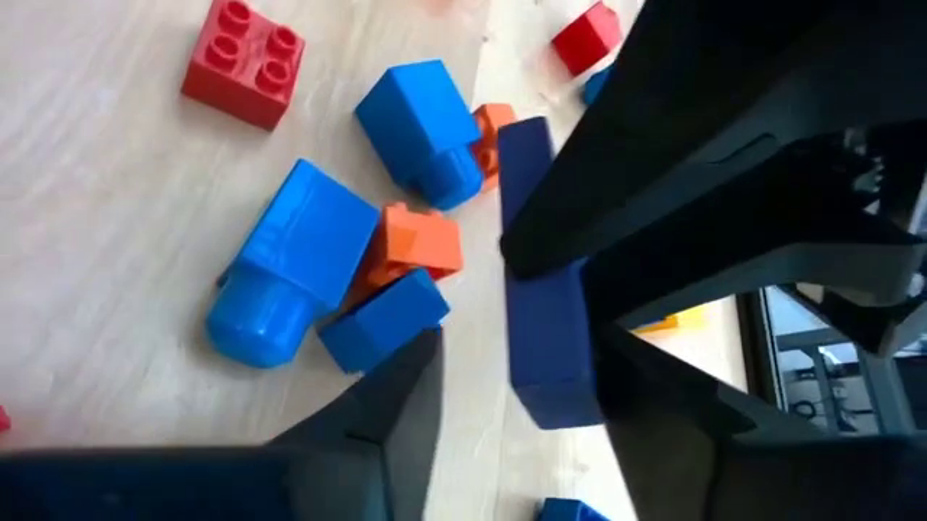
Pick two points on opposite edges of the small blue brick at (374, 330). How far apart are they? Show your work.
True size ≈ 4.2 cm
Edge pixels: (334, 356), (437, 290)
Apparent size = √((437 − 334)² + (356 − 290)²) = 122 px
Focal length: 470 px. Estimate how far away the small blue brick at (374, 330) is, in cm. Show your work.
Distance = focal length × true size / apparent size = 470 × 4.2 / 122 = 16.2 cm
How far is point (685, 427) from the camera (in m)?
0.062
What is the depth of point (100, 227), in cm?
13.2
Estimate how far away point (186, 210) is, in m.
0.147
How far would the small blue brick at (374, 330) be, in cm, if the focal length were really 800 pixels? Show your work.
Distance = focal length × true size / apparent size = 800 × 4.2 / 122 = 27.5 cm
